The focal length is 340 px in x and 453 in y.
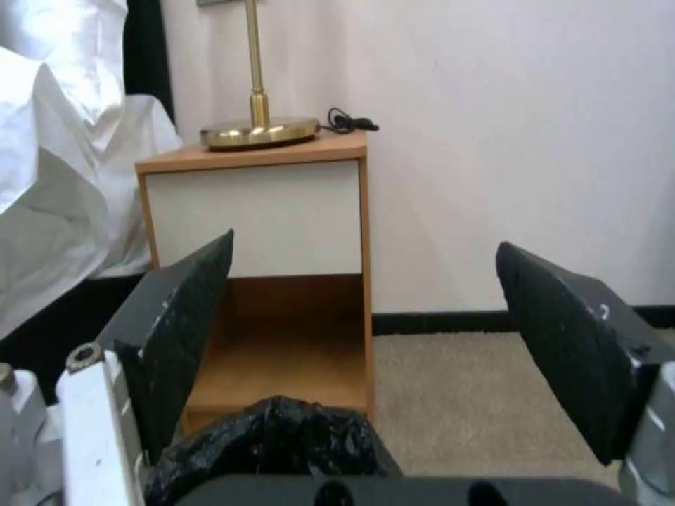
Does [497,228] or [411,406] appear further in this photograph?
[497,228]

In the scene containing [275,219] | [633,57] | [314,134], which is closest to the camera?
[275,219]

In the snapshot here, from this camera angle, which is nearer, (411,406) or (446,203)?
(411,406)

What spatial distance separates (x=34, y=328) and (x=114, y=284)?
0.160 meters

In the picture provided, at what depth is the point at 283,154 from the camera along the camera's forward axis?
534 millimetres

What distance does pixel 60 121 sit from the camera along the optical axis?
36.6 cm

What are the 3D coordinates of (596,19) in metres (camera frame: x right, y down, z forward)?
(0.562, -0.376, 0.732)

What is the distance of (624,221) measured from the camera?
846mm

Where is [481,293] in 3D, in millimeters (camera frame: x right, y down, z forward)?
(398, 87, 936)

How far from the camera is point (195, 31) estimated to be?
806mm

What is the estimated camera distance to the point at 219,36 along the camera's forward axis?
31.66 inches

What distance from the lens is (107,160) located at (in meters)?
0.596

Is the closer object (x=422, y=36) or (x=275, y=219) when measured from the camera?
(x=275, y=219)

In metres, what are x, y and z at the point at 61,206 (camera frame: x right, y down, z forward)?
(-0.323, -0.039, 0.397)

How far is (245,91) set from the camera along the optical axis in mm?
834

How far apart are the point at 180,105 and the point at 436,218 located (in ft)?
2.252

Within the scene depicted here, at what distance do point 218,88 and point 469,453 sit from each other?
826 mm

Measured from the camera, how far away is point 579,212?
2.792ft

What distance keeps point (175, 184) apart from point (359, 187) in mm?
304

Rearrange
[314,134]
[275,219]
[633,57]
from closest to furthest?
[275,219] → [314,134] → [633,57]

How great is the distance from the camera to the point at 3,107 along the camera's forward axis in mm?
297

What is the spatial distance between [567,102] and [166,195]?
2.837ft

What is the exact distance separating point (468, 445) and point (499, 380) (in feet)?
0.648
